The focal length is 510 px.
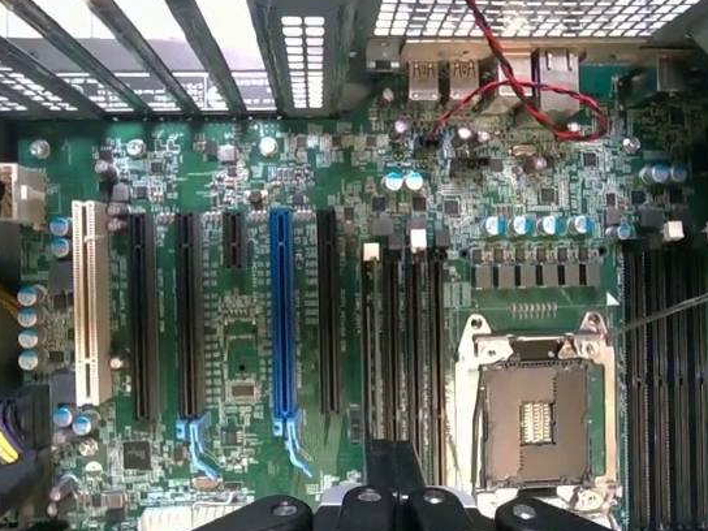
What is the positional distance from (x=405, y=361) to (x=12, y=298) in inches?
6.88

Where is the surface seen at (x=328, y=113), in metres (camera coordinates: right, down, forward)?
(-0.011, -0.068, 0.231)

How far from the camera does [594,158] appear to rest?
24.0 centimetres

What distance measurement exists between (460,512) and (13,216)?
19.8 cm

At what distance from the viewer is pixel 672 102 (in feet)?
0.80

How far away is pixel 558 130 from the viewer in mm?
234

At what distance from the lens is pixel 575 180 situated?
0.24m

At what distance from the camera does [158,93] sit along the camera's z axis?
0.20m

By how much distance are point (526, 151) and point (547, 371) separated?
10.2 cm

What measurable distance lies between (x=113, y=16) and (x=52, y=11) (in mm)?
16

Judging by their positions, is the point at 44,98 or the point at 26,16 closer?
the point at 26,16

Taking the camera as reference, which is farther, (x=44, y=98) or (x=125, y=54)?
(x=44, y=98)

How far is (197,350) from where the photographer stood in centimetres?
22.4

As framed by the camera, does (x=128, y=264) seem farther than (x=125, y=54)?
Yes

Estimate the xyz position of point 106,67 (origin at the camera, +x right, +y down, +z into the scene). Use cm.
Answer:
(-8.4, -6.8, 17.2)

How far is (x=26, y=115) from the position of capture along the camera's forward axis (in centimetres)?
21.6

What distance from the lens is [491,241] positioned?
0.779 feet

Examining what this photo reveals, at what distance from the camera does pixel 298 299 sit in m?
0.23

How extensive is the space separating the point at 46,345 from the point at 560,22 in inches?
9.80

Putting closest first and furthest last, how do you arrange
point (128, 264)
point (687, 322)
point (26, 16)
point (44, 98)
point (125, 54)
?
point (26, 16) → point (125, 54) → point (44, 98) → point (128, 264) → point (687, 322)

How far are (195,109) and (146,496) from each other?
0.17 metres

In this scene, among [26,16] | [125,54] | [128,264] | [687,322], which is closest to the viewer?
[26,16]

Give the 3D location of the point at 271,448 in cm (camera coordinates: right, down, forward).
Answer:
(-3.7, 8.3, 23.1)
